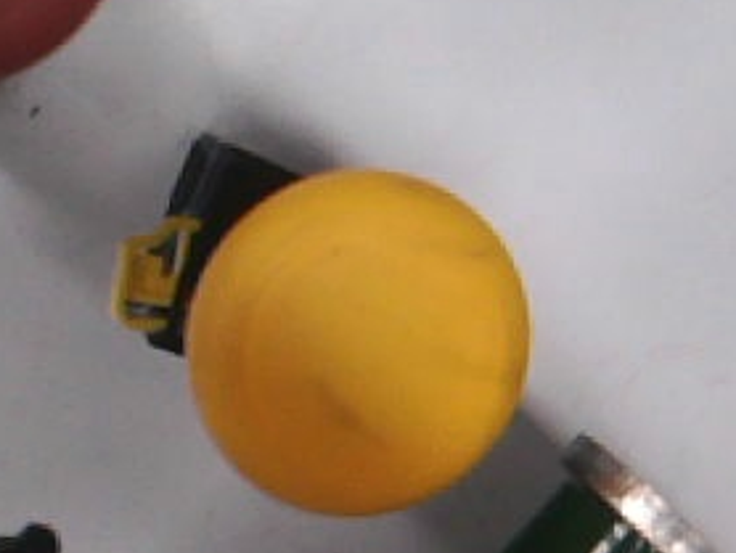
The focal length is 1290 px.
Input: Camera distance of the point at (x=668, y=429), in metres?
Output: ~0.236 m
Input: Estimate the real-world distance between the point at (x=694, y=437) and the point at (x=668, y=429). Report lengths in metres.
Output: ~0.006 m
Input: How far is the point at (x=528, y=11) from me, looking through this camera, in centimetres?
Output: ~21.9 cm
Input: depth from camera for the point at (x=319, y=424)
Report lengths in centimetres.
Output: ~14.1 cm
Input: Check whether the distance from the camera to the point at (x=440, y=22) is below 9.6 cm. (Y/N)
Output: N
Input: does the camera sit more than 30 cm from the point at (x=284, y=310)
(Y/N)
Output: N
